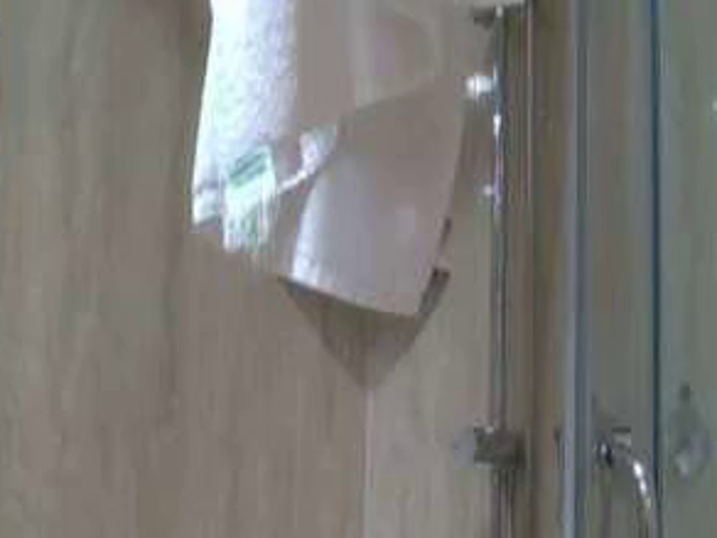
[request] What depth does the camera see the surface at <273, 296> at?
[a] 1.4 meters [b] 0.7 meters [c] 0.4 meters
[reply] a
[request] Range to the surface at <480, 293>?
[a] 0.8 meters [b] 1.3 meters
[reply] b
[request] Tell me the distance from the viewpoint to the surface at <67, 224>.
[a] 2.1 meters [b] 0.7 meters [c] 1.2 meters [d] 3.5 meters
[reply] c
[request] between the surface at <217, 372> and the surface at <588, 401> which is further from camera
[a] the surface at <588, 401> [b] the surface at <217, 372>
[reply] b
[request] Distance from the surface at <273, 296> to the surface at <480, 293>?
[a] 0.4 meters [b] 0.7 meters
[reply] a
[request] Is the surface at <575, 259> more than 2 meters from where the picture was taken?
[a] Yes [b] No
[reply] b
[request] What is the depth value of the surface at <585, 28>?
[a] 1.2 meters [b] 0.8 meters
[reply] a
